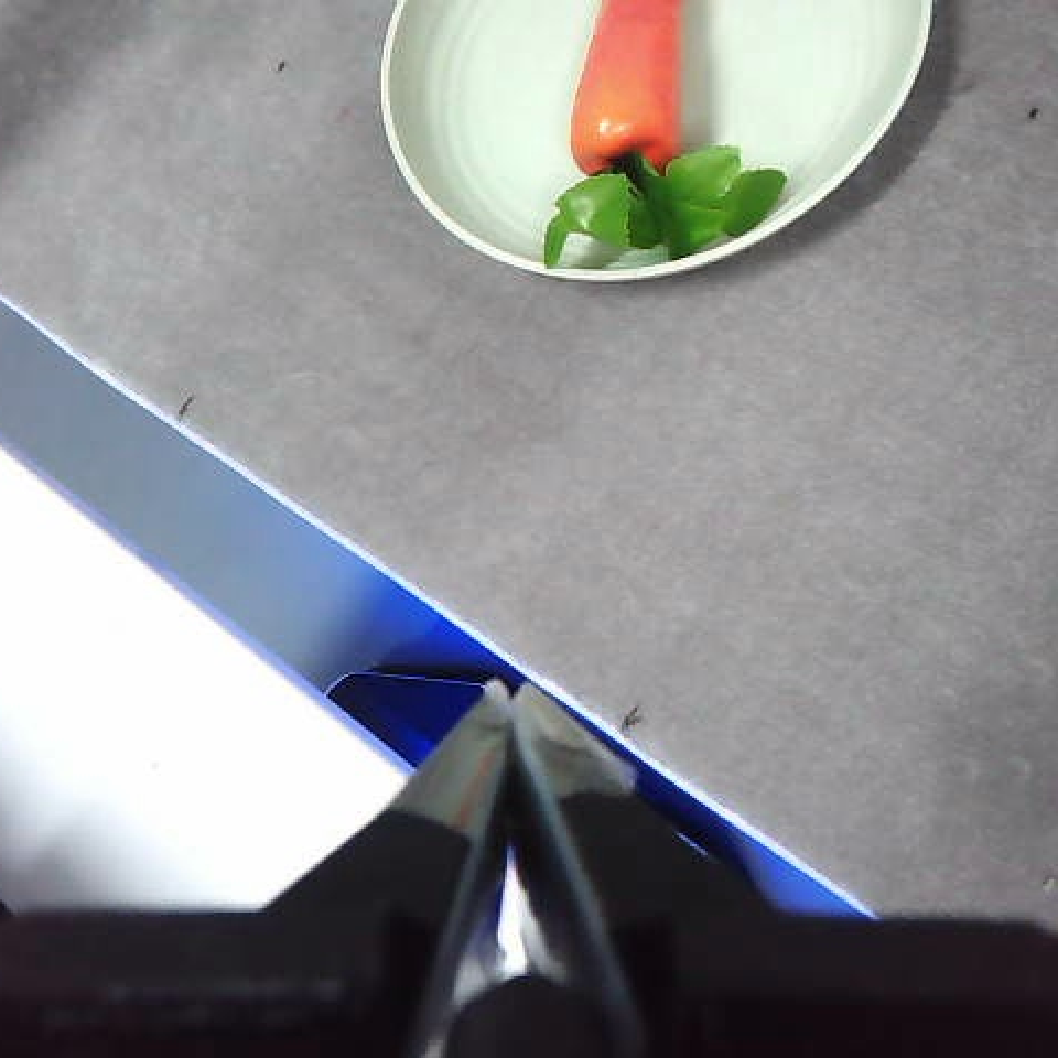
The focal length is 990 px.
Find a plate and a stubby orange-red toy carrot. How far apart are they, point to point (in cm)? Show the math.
Plate: at (801, 82), depth ≈ 36.3 cm
Stubby orange-red toy carrot: at (631, 87), depth ≈ 34.1 cm
Offset in the image plane ≈ 6.5 cm
Depth offset = 36.3 − 34.1 = 2.2 cm
Distance = √(offset in the image plane² + depth offset²) = √(6.5² + 2.2²) = 6.9 cm
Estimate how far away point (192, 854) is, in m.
0.360
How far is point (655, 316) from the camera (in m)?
0.360
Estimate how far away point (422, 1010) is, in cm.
7.2
